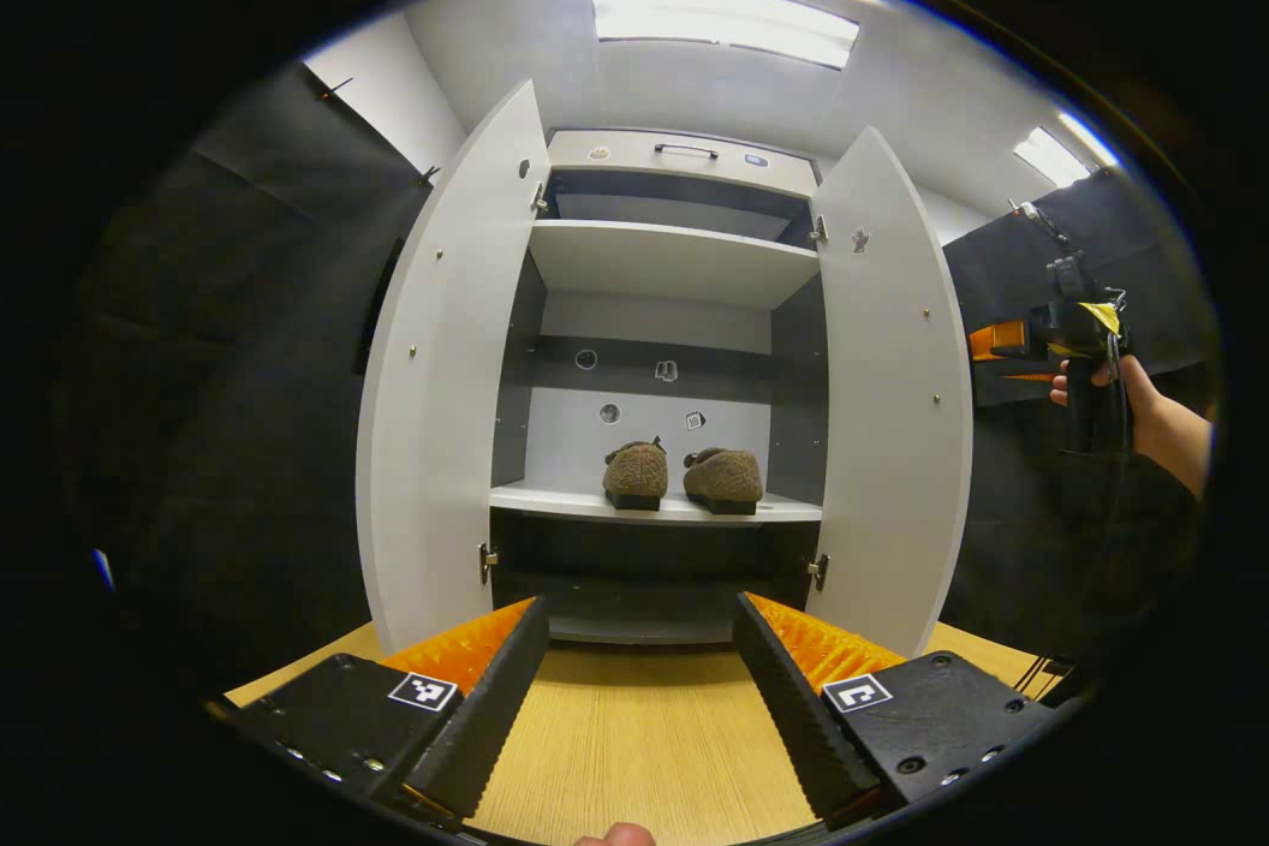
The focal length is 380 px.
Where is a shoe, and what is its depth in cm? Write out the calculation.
Pixel: (639, 462)
Opposite edges: (605, 473), (667, 473)
Size in the image = 667 - 605 = 62 px
True size ≈ 7.3 cm
Distance from the camera = focal length · true size / size in the image = 380 · 7.3 / 62 = 44.7 cm
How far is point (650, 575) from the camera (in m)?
0.707
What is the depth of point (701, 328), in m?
0.775
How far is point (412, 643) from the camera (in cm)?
21.2
